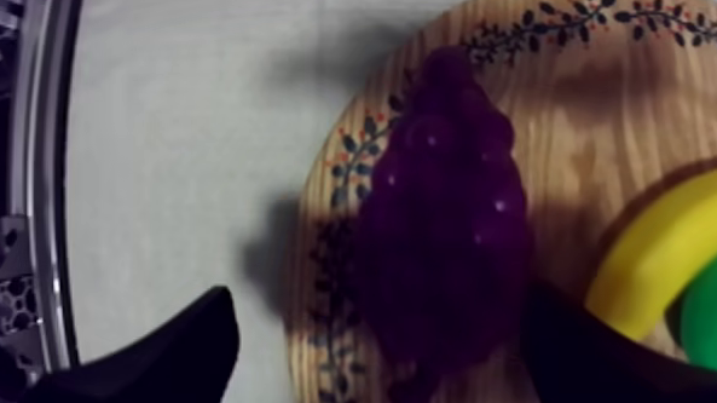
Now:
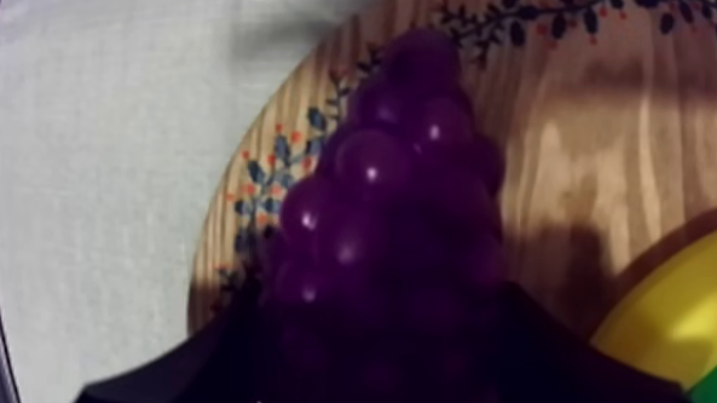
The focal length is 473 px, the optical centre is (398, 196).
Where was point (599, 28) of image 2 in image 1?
[590, 38]
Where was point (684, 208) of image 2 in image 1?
[661, 165]
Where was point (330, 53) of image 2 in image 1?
[404, 57]
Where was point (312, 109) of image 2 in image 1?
[392, 97]
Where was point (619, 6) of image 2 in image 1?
[603, 22]
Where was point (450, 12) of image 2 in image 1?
[487, 29]
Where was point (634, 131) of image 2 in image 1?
[619, 110]
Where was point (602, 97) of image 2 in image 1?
[595, 87]
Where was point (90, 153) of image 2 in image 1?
[187, 138]
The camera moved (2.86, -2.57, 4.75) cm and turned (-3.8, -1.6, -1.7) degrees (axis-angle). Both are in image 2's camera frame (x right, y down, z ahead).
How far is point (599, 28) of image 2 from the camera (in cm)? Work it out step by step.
Match in image 1: (590, 38)
Lens distortion: too large to triangulate
Depth ≈ 12.5 cm
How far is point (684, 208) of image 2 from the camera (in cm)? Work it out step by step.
Match in image 1: (661, 165)
Lens distortion: too large to triangulate
Depth ≈ 13.1 cm
